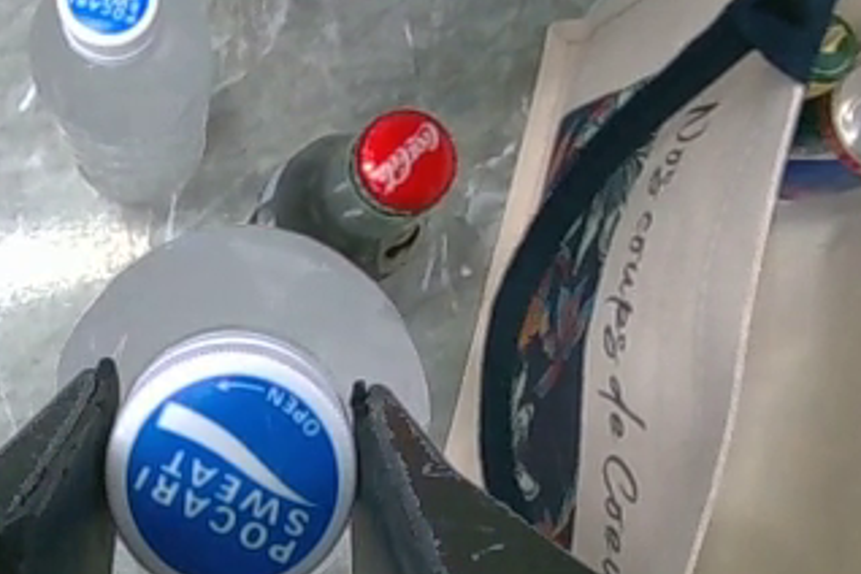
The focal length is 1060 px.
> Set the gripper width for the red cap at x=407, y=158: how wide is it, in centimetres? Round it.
3 centimetres
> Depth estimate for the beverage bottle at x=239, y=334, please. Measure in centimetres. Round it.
13 centimetres
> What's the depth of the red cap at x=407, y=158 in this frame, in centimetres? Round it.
28 centimetres
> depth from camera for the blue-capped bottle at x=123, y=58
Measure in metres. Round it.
0.32 metres
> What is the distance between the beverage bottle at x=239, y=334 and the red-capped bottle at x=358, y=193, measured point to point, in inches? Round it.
6 inches
